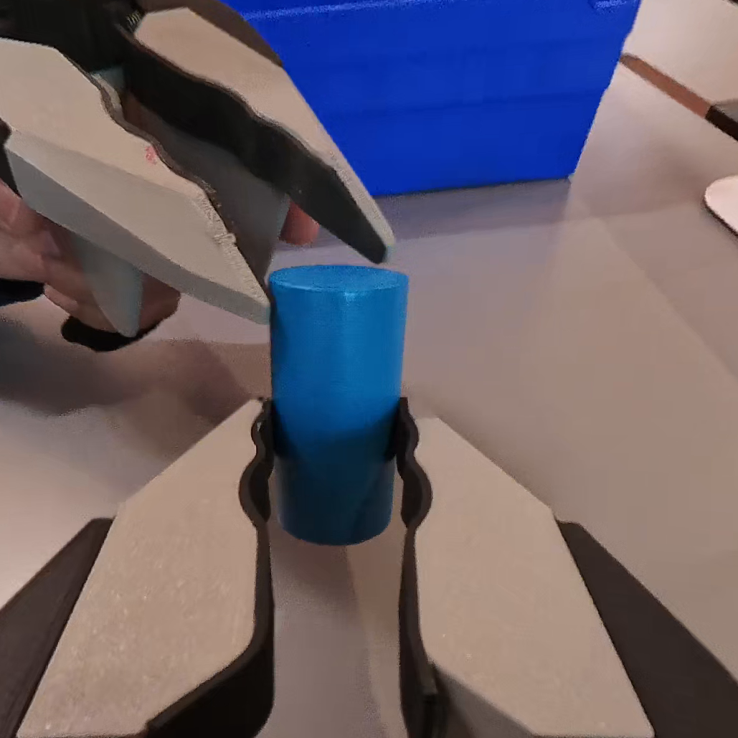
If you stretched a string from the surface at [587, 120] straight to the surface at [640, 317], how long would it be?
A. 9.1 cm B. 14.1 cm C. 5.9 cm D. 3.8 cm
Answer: B
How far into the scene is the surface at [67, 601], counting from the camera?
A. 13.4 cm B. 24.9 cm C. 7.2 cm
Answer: C
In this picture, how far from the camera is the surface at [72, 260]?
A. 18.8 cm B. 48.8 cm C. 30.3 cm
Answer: A
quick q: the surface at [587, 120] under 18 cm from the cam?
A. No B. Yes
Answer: A
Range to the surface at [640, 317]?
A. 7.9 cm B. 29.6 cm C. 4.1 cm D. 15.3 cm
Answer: B
